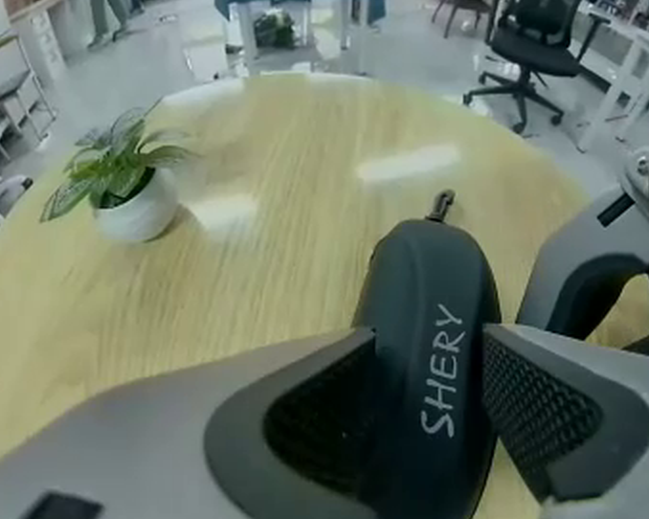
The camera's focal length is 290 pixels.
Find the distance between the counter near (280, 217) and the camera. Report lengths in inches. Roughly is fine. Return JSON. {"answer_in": 9}
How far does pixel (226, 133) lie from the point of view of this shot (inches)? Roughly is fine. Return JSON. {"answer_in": 11}
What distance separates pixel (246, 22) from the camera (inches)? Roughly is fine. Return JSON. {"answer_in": 58}
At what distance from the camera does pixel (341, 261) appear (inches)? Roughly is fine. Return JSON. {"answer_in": 8}
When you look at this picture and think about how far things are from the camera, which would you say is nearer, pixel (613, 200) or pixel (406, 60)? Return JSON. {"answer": "pixel (613, 200)"}
